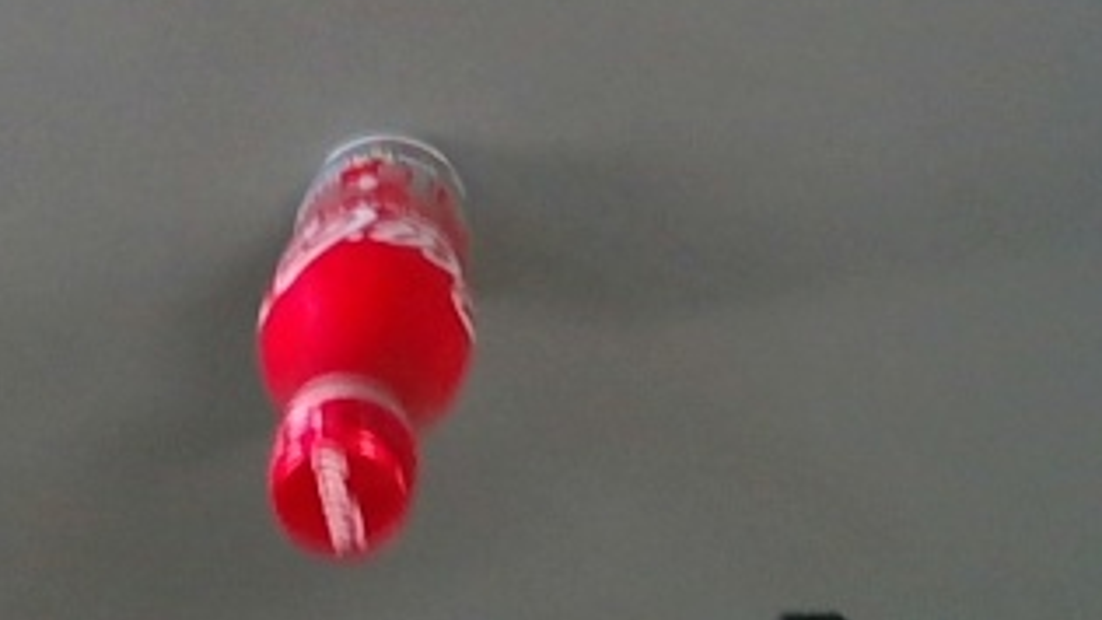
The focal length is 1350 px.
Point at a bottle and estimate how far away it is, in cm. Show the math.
Position in the image: (369, 313)
Opposite edges: (260, 348), (470, 348)
Apparent size = 470 − 260 = 210 px
True size ≈ 4.6 cm
Depth = focal length × true size ÷ apparent size = 1350 × 4.6 ÷ 210 = 29.6 cm
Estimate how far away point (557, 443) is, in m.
0.440
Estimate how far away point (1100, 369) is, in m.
0.437
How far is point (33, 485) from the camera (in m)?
0.441
